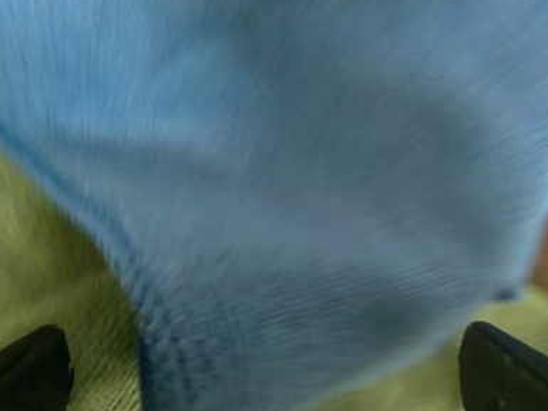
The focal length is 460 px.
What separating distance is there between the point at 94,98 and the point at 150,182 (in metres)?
0.03

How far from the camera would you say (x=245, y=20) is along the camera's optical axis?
0.15 m

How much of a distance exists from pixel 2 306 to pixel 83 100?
0.06 meters

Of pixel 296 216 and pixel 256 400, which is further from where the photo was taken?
pixel 296 216

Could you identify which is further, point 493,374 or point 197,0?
point 197,0

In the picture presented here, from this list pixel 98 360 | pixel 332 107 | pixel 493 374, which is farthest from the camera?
pixel 332 107

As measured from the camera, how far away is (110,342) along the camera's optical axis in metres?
0.11

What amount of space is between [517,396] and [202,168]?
0.297ft

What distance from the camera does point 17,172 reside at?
112 millimetres

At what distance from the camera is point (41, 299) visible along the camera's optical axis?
0.345ft

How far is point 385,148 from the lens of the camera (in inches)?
6.15

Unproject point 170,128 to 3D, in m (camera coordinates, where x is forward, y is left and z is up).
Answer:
(0.131, 0.030, 0.022)

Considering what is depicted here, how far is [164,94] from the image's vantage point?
13.3 cm

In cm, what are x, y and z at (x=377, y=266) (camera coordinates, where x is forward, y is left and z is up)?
(13.9, -3.1, -1.8)

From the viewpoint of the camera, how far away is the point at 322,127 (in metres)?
0.15

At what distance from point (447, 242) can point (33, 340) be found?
12.4cm

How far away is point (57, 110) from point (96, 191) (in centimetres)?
2.5

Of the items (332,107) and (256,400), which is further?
(332,107)

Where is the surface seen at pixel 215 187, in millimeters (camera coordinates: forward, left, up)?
(130, 17, 5)

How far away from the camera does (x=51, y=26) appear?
4.74 inches

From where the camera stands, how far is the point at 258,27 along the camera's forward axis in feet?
0.49

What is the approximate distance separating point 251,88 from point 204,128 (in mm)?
22

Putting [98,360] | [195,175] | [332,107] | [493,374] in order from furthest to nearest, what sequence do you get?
[332,107]
[195,175]
[98,360]
[493,374]
